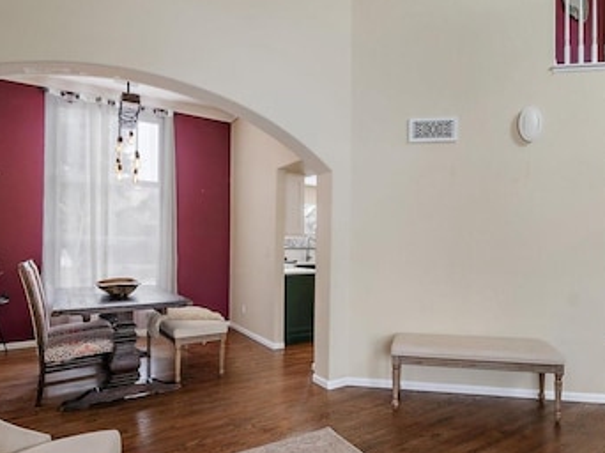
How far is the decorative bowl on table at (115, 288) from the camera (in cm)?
364.6
